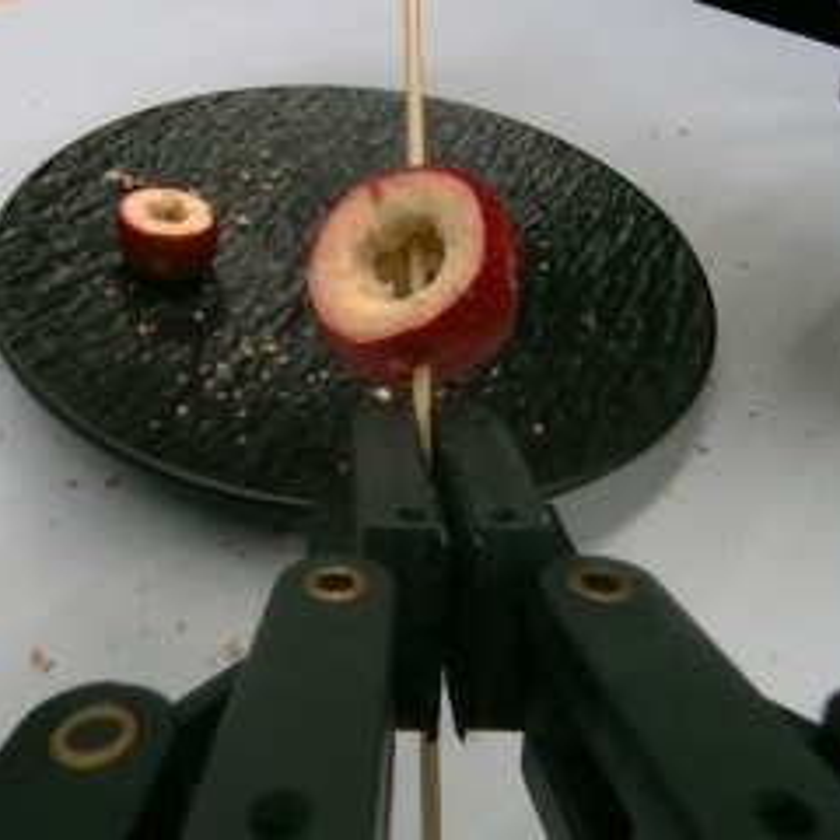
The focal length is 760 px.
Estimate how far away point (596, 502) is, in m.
0.191
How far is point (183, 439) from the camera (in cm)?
16.9
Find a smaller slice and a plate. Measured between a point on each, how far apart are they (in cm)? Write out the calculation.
Smaller slice: pixel (166, 229), depth ≈ 21.1 cm
Plate: pixel (596, 330), depth ≈ 21.7 cm
Difference in the image plane ≈ 12.5 cm
Depth difference = 21.7 - 21.1 = 0.6 cm
Total distance = sqrt(difference in the image plane^2 + depth difference^2) = sqrt(12.5^2 + 0.6^2) = 12.5 cm
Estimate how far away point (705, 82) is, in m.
0.391
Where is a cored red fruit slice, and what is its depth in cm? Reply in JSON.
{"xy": [411, 274], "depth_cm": 9.3}
